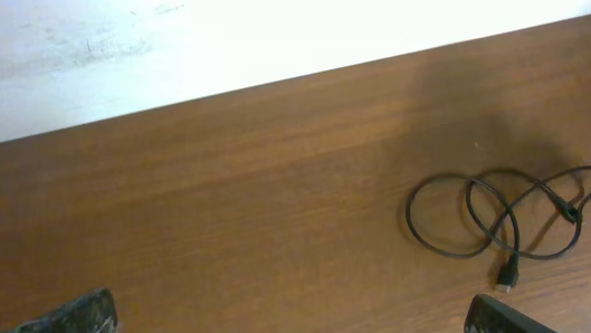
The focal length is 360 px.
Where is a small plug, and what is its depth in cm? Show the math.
Pixel: (506, 281)
Endpoints: (502, 292), (515, 254)
Size in the image = sqrt((515 - 502)^2 + (292 - 254)^2) = 40 px
True size ≈ 5.4 cm
Distance = focal length * true size / size in the image = 360 * 5.4 / 40 = 48.6 cm
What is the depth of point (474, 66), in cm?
61.4
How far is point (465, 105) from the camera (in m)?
0.582
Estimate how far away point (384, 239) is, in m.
0.494
